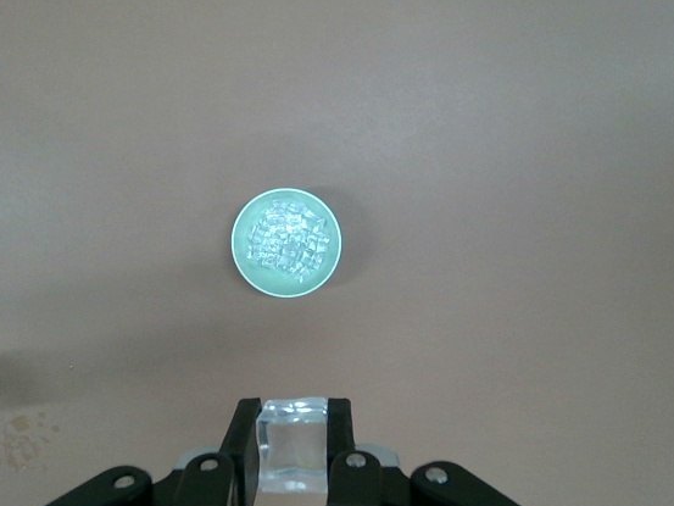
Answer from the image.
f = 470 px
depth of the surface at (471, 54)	60.1 cm
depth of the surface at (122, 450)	66.0 cm
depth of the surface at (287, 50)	59.1 cm
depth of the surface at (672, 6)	60.3 cm
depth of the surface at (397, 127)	61.1 cm
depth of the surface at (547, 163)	62.6 cm
